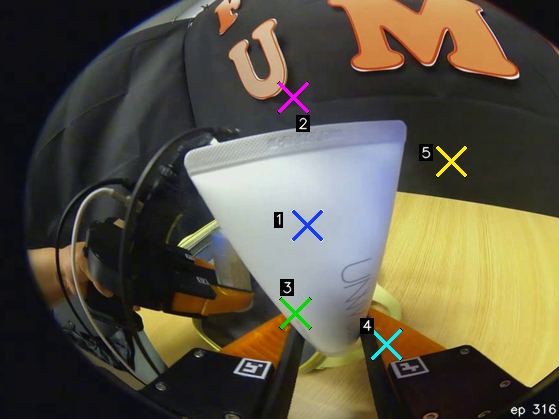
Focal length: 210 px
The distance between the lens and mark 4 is 75 millimetres.
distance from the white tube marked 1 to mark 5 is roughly 496 millimetres
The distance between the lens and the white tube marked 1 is 55 millimetres.
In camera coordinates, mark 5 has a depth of 348 millimetres.
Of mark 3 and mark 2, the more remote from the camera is mark 2.
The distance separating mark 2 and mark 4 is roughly 600 millimetres.
